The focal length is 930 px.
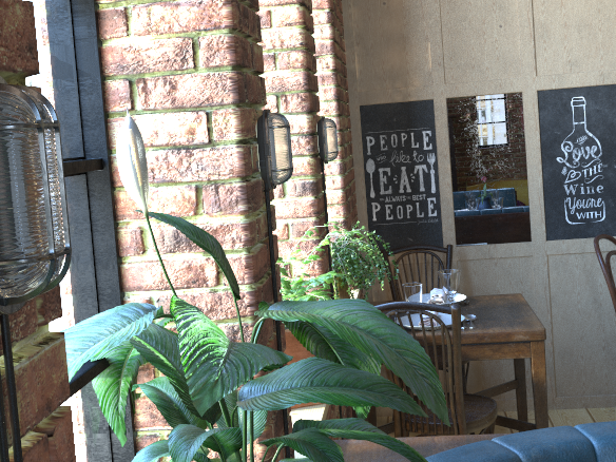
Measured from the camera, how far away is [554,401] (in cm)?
487

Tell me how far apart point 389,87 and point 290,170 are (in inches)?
122

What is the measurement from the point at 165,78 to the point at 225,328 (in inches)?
18.1

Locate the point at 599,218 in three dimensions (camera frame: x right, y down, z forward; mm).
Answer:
(1477, -63, 4748)

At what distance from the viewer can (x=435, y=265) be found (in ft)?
16.0

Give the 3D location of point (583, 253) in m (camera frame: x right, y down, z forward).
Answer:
(1.40, 0.11, 4.78)

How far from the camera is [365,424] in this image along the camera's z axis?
1.48 meters

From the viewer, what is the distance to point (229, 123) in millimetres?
1634

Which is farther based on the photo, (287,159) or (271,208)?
(271,208)

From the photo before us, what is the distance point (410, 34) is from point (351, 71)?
1.16 feet

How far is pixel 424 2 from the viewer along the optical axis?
15.5 feet

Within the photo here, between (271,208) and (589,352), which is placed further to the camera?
(589,352)

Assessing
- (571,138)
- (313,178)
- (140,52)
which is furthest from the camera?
(571,138)

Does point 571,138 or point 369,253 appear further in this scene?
point 571,138

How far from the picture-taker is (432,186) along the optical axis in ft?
15.8

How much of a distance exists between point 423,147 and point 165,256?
326 centimetres

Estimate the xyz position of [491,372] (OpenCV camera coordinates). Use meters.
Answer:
(0.95, 0.74, 4.89)

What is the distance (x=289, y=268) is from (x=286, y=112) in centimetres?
48

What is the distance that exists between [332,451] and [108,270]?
0.61 metres

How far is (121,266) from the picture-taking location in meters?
1.68

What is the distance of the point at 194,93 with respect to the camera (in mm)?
1635

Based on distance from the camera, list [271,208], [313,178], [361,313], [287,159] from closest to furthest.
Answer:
[361,313], [287,159], [271,208], [313,178]

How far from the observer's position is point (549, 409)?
488cm
